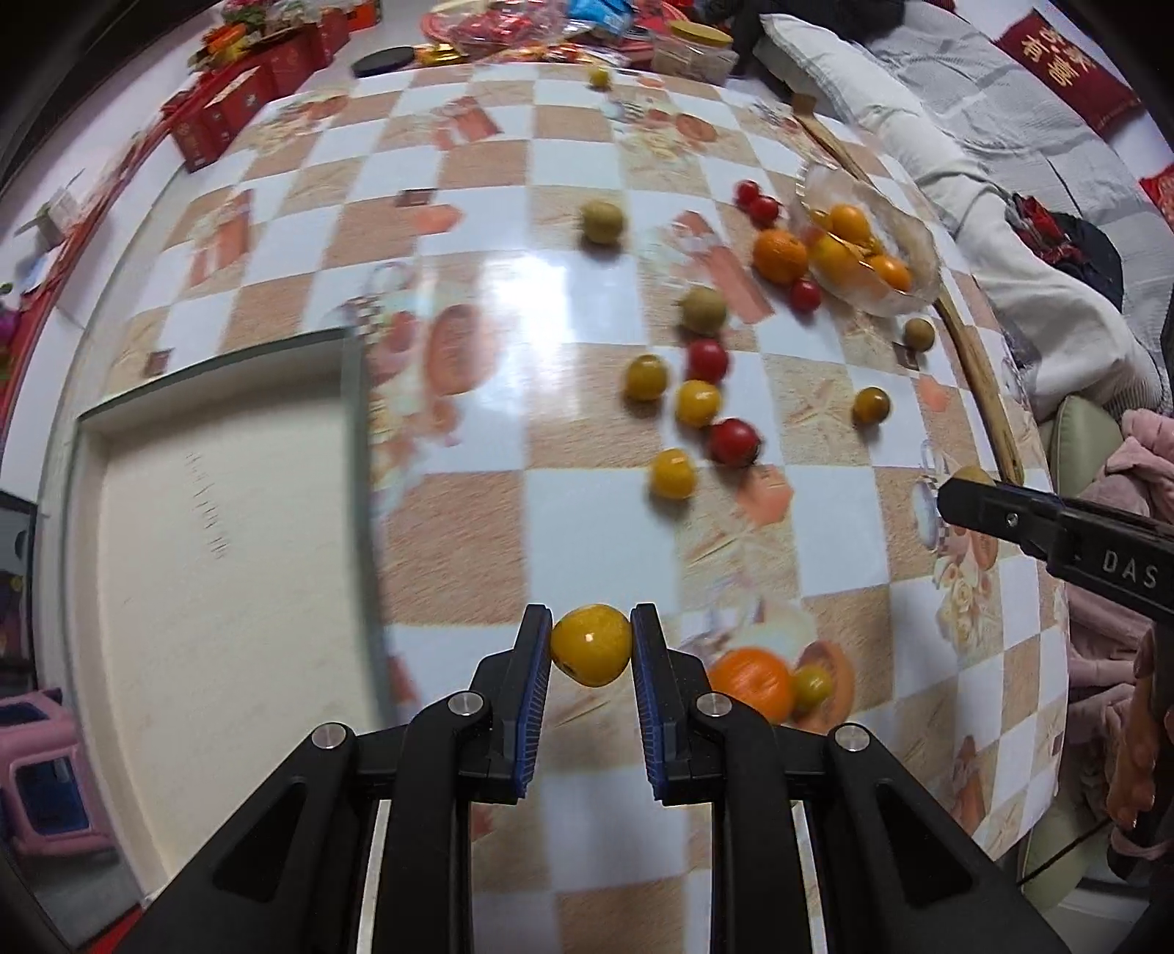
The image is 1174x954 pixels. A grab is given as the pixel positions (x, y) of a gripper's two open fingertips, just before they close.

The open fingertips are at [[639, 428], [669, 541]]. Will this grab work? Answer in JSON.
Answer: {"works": true}

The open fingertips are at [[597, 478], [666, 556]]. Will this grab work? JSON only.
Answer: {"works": false, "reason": "misses"}

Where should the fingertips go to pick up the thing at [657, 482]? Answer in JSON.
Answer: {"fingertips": [[633, 445], [704, 516]]}

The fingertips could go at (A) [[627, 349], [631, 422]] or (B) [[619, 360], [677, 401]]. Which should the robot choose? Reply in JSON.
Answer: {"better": "A", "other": "blocked"}

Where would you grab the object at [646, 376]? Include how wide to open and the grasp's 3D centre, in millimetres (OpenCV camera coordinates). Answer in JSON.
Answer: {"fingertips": [[623, 429], [660, 345]], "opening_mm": 51, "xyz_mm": [24, -54, 207]}

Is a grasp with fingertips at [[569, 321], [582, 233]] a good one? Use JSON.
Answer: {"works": false, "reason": "finger_hits_object"}

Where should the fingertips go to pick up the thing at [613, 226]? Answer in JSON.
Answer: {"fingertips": [[576, 212], [632, 248]]}

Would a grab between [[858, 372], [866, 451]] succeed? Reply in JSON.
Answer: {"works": true}

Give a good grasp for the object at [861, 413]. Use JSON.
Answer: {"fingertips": [[846, 379], [884, 443]]}

